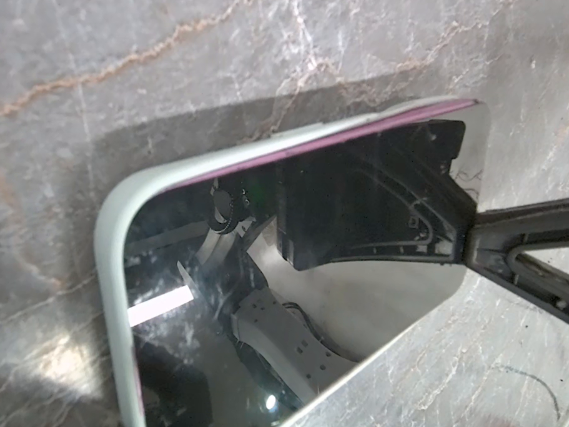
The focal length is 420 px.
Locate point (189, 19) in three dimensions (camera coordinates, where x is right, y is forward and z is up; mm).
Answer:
(-21, 89, 40)

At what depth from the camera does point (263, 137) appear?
112mm

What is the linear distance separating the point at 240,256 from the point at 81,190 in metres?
0.040

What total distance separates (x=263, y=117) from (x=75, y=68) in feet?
0.168

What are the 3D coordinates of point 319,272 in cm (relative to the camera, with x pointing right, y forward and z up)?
(0.8, 12.5, -1.5)

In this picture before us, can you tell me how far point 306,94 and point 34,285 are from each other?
0.085m

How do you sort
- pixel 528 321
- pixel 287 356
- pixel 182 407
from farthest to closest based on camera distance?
pixel 528 321 → pixel 287 356 → pixel 182 407

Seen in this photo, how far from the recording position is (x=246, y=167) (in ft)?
0.319

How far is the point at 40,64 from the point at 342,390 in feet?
0.473

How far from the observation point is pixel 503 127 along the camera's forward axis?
23.4 centimetres

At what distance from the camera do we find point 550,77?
0.897ft

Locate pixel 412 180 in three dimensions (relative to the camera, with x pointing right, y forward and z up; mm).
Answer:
(39, 151, 10)

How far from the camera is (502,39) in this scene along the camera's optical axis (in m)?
0.214

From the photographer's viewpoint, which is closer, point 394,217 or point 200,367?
point 200,367

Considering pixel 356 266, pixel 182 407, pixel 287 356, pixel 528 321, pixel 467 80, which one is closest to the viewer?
pixel 182 407

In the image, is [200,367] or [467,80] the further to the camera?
[467,80]

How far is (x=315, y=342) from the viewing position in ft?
0.412

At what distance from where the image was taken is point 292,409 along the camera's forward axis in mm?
119

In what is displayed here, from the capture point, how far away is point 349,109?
0.138 metres

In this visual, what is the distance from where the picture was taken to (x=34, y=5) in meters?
0.064

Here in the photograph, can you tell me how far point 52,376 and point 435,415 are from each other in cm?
20.6

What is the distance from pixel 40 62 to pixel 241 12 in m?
0.050

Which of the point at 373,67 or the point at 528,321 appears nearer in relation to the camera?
the point at 373,67
